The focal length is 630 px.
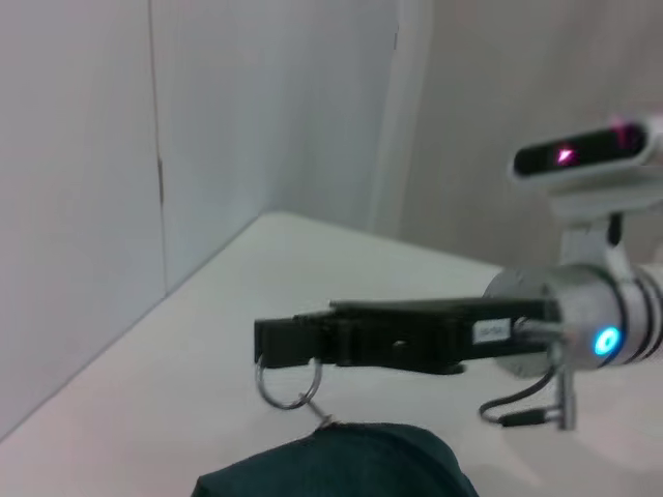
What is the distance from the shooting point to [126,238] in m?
0.53

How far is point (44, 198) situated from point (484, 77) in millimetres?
952

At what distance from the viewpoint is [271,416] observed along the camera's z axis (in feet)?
1.71

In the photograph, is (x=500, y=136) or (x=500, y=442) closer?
(x=500, y=442)

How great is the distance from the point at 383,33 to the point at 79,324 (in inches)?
25.32

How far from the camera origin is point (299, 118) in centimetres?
76.8

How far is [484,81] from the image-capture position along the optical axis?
119.3 cm

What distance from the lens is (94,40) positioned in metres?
0.42

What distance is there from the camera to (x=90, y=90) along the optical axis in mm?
428

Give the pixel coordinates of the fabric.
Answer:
(342, 461)

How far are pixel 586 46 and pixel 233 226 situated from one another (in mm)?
781

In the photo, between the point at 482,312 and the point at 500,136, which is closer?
the point at 482,312

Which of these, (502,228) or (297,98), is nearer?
(297,98)

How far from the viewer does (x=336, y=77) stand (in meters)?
0.83

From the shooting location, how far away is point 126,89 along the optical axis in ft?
1.51

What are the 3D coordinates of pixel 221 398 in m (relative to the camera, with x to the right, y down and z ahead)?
(-0.087, 0.124, 0.533)

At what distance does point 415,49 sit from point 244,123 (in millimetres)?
575

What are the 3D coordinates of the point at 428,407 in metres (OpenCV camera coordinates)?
(0.090, 0.136, 0.548)
